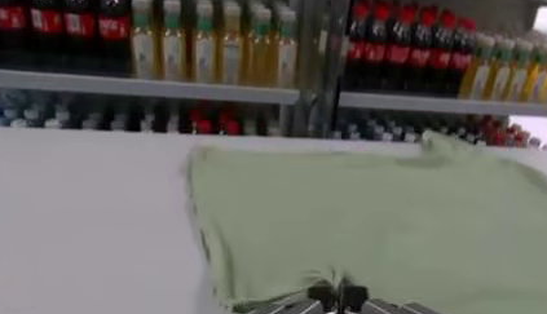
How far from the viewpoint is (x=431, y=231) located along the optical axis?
466 mm

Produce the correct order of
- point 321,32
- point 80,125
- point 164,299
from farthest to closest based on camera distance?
point 80,125, point 321,32, point 164,299

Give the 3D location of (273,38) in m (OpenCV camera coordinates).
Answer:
(0.004, -0.311, 1.154)

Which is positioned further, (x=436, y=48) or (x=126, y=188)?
(x=436, y=48)

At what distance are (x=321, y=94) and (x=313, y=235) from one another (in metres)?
0.716

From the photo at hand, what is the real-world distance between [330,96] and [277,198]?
0.649 m

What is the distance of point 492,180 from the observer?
603 mm

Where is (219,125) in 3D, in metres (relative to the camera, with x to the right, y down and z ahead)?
(-0.149, -0.085, 1.228)

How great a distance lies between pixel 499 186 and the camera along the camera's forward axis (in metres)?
0.588

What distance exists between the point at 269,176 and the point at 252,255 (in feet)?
0.539

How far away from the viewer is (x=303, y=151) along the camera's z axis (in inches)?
24.58

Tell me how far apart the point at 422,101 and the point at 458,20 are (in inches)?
10.98

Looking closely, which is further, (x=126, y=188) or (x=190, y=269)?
(x=126, y=188)

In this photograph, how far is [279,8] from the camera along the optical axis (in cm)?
117.0

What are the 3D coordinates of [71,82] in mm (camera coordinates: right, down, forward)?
(-474, -175, 1068)

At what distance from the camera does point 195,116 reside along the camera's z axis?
1.230m

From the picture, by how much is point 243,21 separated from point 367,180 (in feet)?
2.398

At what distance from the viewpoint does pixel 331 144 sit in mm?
673

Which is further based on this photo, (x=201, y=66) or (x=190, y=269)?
(x=201, y=66)

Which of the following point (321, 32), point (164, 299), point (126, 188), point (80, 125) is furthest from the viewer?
point (80, 125)

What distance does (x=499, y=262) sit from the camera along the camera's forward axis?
0.420 meters

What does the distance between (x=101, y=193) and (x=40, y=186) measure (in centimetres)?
6.3

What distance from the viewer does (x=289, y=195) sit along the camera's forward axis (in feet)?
1.673
